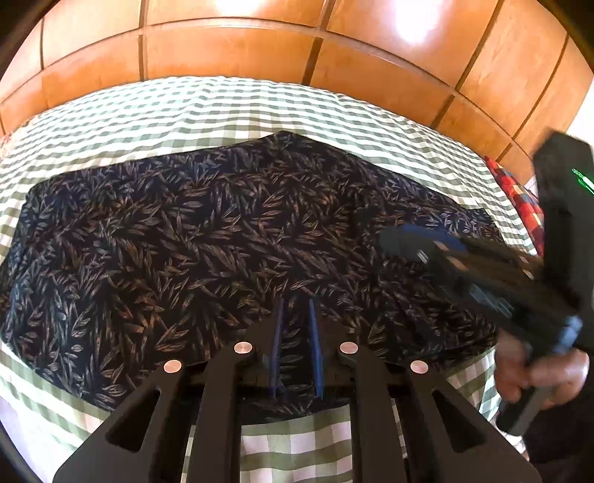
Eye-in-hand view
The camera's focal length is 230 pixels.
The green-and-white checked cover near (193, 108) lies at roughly 10 in from the camera.
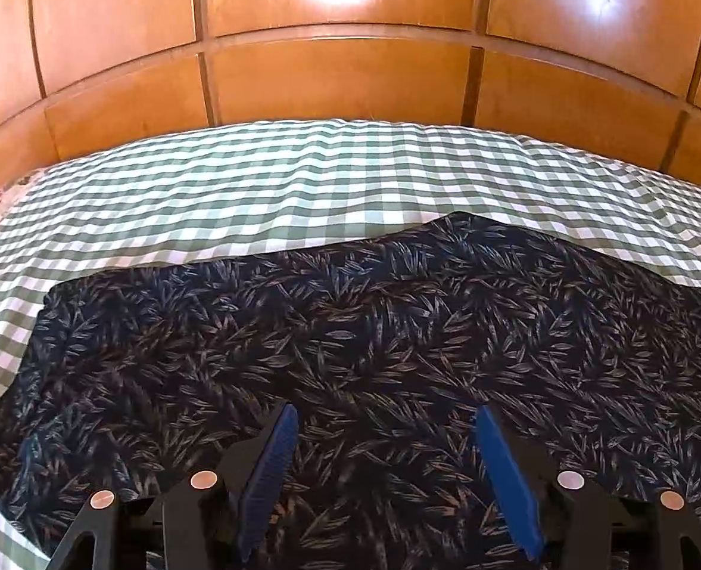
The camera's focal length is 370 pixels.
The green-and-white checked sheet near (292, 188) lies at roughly 13 in from the camera.
